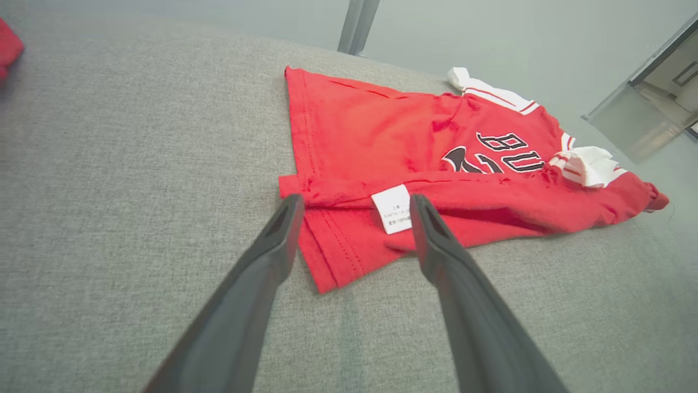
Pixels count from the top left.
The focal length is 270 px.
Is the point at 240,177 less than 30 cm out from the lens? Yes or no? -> Yes
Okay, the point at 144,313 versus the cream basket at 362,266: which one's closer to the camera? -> Cream basket not found
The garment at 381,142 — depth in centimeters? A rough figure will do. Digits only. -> 25
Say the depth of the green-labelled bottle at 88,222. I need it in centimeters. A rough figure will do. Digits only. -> Not in the image
